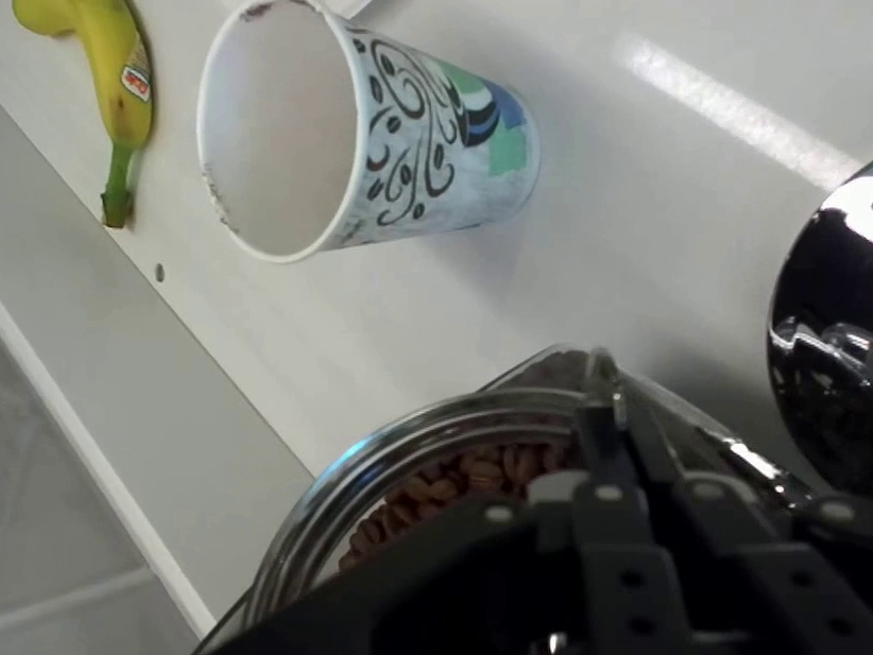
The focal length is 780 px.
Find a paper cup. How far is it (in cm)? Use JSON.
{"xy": [370, 147], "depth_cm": 23.9}
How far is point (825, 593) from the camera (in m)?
0.095
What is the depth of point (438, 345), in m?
0.380
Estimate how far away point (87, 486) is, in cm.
40.2
